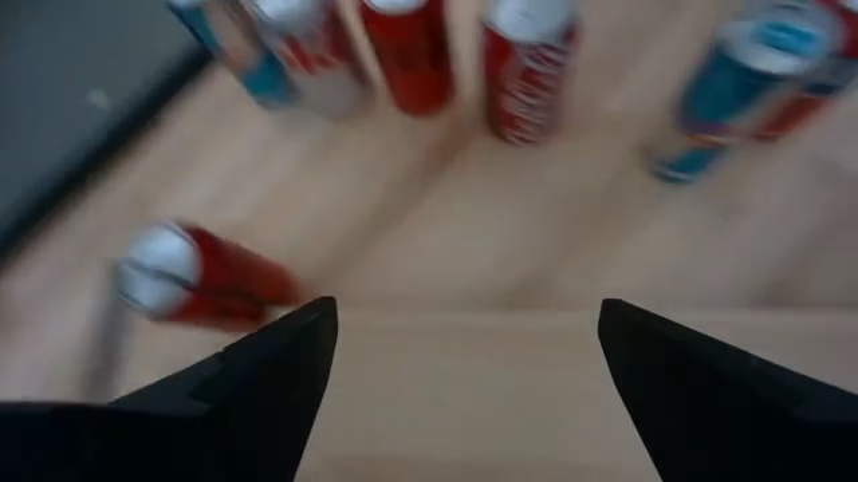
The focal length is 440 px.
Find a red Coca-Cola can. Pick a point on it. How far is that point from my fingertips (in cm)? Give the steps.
Where the fingertips would meet: at (471, 320), depth ≈ 11.0 cm
Red Coca-Cola can: at (531, 34), depth ≈ 25.8 cm
Ahead = object depth − fingertip depth = 25.8 − 11.0 = 14.8 cm
Right of the fingertips ≈ 4.9 cm
Down from the fingertips ≈ -14.5 cm
Distance = √(ahead² + right² + down²) = √(14.8² + 4.9² + (-14.5)²) = 21.3 cm
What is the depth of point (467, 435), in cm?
27.3
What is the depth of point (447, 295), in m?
0.345
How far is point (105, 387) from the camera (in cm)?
36.3
